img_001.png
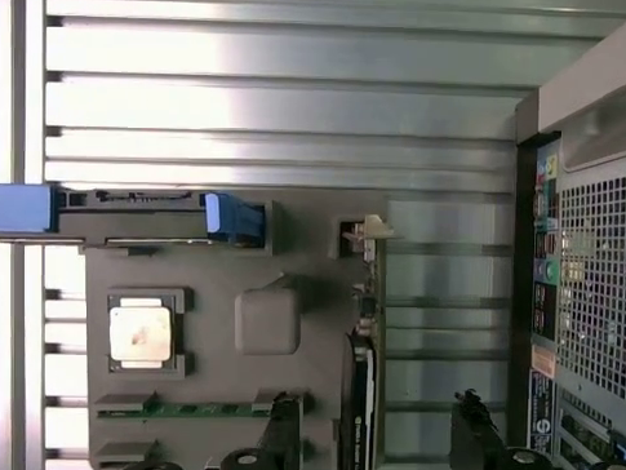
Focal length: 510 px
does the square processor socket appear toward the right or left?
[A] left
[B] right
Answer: [A]
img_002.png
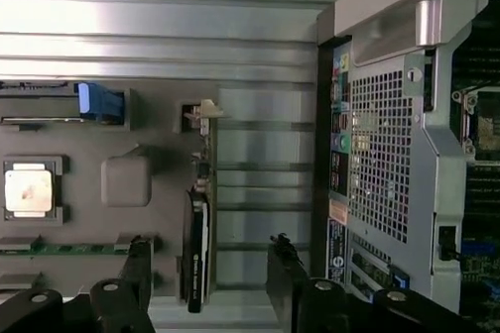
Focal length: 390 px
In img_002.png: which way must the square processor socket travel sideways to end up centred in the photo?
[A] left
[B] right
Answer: [B]
